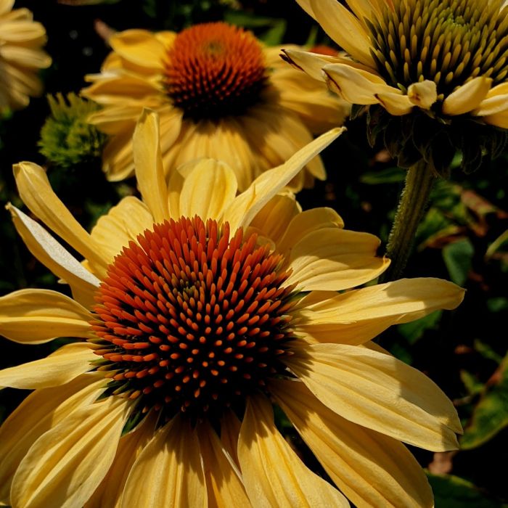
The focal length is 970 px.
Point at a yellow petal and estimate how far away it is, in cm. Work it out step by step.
Pixel: (379, 393)
Endpoints: (296, 354), (460, 431)
Size in pixels = √((460 - 296)² + (431 - 354)²) = 181 px
Real size ≈ 3.3 cm
Distance = focal length × real size / size in pixels = 970 × 3.3 / 181 = 17.7 cm
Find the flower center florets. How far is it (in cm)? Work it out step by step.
Pixel: (192, 318)
Endpoints: (109, 385), (279, 256)
Size in pixels = √((279 - 109)² + (385 - 256)²) = 213 px
Real size ≈ 4.1 cm
Distance = focal length × real size / size in pixels = 970 × 4.1 / 213 = 18.7 cm
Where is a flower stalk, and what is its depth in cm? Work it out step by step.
Pixel: (408, 218)
Endpoints: (387, 281), (424, 161)
Size in pixels = √((424 - 387)² + (281 - 161)²) = 126 px
Real size ≈ 2.5 cm
Distance = focal length × real size / size in pixels = 970 × 2.5 / 126 = 19.2 cm
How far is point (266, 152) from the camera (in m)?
0.27
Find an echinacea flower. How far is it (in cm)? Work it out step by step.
Pixel: (210, 101)
Endpoints: (88, 79), (342, 120)
Size in pixels = √((342 - 88)² + (120 - 79)²) = 257 px
Real size ≈ 7.3 cm
Distance = focal length × real size / size in pixels = 970 × 7.3 / 257 = 27.6 cm
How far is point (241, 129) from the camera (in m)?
0.27
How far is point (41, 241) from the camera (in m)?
0.20
